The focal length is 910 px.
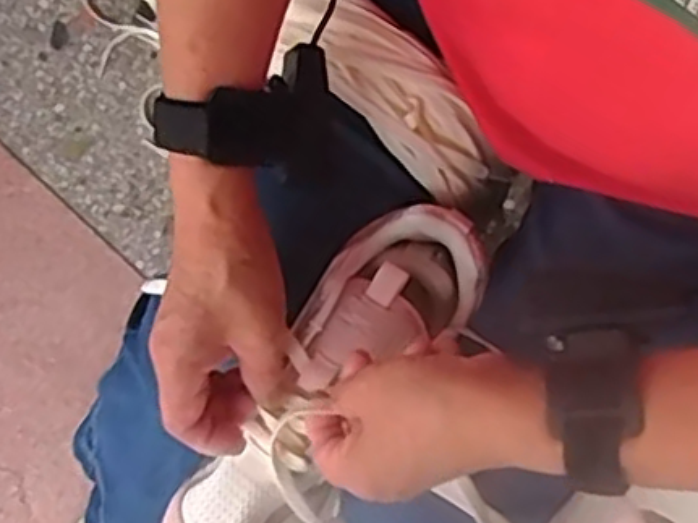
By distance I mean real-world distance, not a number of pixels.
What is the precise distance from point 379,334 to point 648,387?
17.8 centimetres

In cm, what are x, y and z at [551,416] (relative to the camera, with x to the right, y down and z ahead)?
(7.8, 5.9, 35.6)

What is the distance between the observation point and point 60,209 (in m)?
0.988

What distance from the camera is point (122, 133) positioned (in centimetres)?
99.9

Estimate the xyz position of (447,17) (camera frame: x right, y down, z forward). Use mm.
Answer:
(52, -128, 467)

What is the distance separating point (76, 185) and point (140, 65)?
15.0 centimetres

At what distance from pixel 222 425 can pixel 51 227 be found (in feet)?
1.940

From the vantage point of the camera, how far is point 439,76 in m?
0.502

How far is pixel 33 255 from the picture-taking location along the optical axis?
0.988 meters

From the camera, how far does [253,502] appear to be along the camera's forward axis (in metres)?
0.483

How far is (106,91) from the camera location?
1.007 metres

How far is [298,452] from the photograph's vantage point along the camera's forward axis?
0.483 m

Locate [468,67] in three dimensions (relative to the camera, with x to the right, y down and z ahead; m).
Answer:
(0.065, -0.105, 0.483)

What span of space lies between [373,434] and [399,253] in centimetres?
16.5

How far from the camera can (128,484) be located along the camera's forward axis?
26.87 inches

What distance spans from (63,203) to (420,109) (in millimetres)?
600

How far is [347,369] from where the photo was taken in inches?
18.21

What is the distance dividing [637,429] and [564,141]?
168mm
